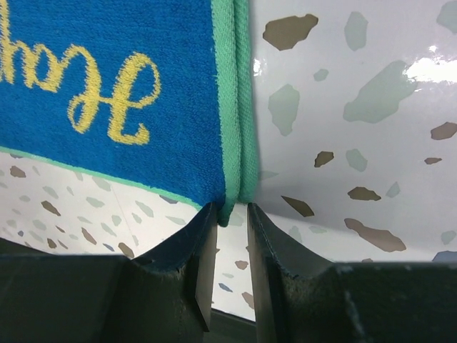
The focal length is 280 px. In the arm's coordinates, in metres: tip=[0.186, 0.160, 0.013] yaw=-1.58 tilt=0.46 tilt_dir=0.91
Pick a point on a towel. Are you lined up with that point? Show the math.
Towel: pixel (123, 91)
Going straight down, the gripper lands at: (231, 209)
Gap right in the picture: about -0.054 m
Gap up in the picture: about 0.058 m
Picture right, in the arm's axes = (cos(yaw), sin(yaw)) = (cos(-1.58), sin(-1.58)) = (-0.009, -1.000)
Picture up, in the arm's axes = (-sin(yaw), cos(yaw)) = (1.000, -0.009)
Move = gap right * picture right + gap up * picture up = -0.054 * (-0.009, -1.000) + 0.058 * (1.000, -0.009) = (0.058, 0.053) m
Target = tip + move = (0.186, 0.160) + (0.058, 0.053) = (0.244, 0.213) m
Distance to move = sqrt(0.058^2 + 0.053^2) = 0.079 m
Lined up (within 0.02 m)? 0.079 >= 0.02, so no
